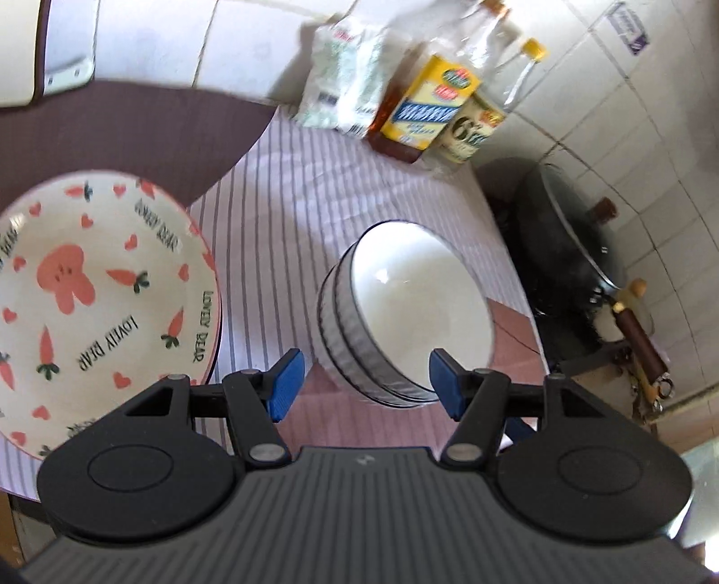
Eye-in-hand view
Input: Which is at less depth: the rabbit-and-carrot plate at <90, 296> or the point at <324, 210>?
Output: the rabbit-and-carrot plate at <90, 296>
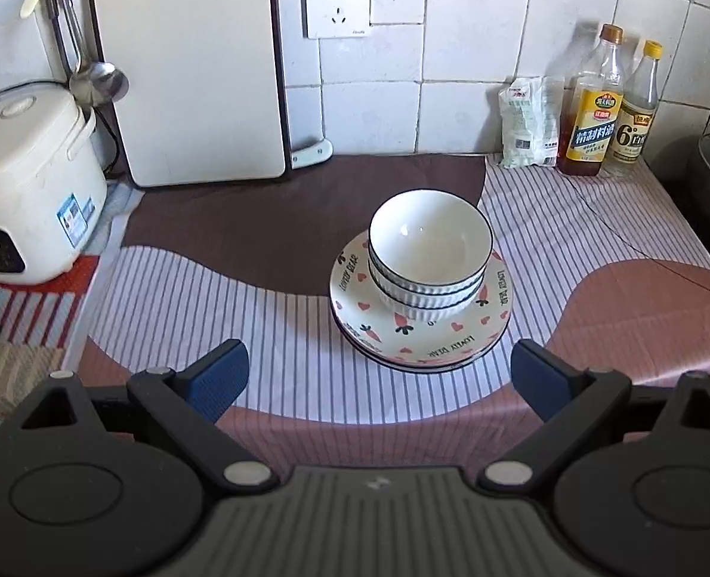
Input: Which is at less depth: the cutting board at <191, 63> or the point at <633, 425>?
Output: the point at <633, 425>
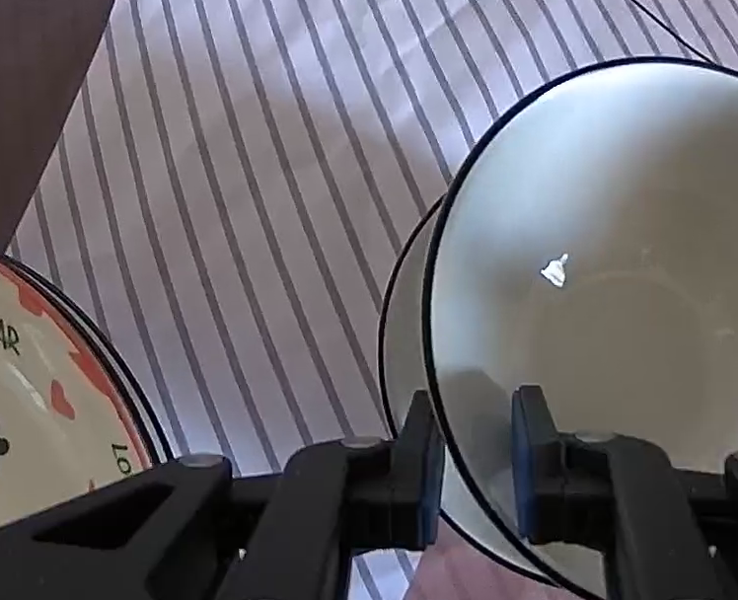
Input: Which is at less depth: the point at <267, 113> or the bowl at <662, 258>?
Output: the bowl at <662, 258>
